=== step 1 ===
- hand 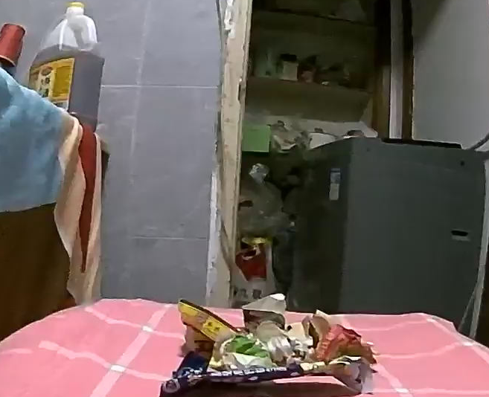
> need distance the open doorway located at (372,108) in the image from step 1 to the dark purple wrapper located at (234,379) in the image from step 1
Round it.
213 centimetres
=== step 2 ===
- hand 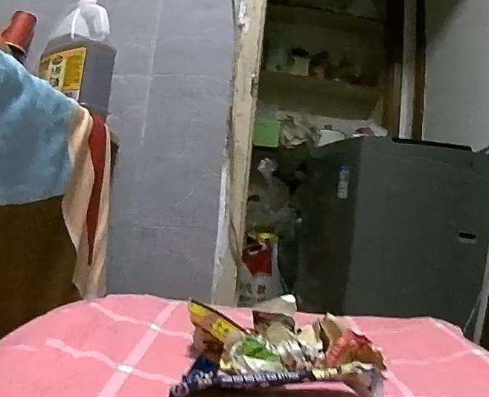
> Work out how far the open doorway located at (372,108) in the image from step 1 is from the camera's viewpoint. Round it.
222 centimetres
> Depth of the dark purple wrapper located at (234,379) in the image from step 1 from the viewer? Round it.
28 centimetres
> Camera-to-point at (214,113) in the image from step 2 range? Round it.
87 centimetres
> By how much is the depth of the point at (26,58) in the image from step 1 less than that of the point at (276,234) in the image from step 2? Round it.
107 centimetres
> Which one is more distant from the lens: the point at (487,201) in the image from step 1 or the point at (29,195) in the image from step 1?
The point at (487,201) in the image from step 1
